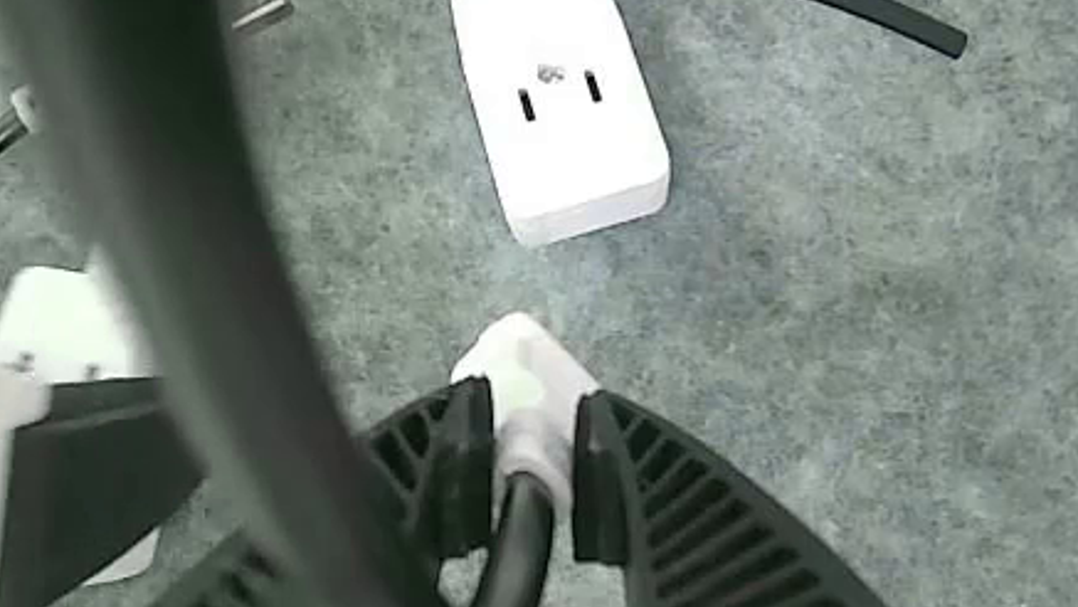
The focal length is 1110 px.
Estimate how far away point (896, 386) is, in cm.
20.6
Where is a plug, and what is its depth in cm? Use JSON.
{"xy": [568, 122], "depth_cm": 19.2}
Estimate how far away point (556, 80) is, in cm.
19.5
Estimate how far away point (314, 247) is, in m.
0.210
